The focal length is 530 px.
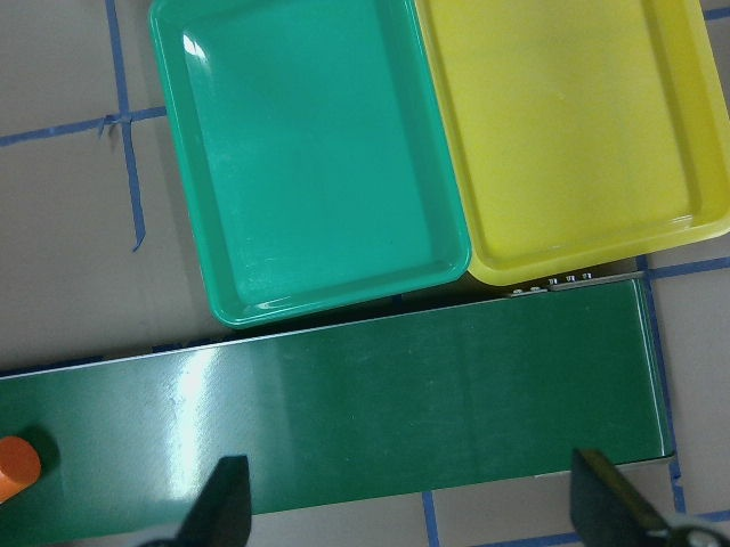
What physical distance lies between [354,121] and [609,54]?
25.5 cm

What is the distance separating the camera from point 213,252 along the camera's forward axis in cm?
51.0

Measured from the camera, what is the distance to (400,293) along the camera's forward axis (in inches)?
20.28

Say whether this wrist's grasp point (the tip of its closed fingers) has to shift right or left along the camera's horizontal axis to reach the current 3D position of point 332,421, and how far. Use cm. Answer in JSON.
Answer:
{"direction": "left", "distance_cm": 4.1}

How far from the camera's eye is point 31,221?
0.538m

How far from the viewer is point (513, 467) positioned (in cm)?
44.3

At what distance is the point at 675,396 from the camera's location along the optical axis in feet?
1.659

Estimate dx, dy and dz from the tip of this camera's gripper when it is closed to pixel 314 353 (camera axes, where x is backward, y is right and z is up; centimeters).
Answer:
(-29.3, -5.7, -1.1)

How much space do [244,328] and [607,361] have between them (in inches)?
12.67

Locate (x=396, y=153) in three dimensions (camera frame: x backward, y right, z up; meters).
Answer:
(-0.515, 0.028, 0.117)

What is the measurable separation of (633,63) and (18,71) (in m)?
0.615

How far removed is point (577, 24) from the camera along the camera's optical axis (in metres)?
0.512

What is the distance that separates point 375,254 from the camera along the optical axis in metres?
0.514

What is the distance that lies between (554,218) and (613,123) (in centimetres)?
10.7

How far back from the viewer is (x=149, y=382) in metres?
0.460

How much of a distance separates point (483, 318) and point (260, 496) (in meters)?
0.242

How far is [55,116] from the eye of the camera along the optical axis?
539 mm

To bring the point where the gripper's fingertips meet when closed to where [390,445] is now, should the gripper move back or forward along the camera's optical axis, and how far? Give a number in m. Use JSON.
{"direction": "forward", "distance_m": 0.288}

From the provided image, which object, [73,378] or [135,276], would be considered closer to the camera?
[73,378]

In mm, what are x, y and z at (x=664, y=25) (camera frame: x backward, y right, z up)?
(-502, 283, 237)

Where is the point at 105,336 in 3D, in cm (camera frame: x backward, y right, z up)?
(-53.2, -26.3, -6.3)

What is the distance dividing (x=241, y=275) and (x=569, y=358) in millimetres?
311

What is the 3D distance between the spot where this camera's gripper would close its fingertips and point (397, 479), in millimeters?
310

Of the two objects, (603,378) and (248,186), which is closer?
(603,378)
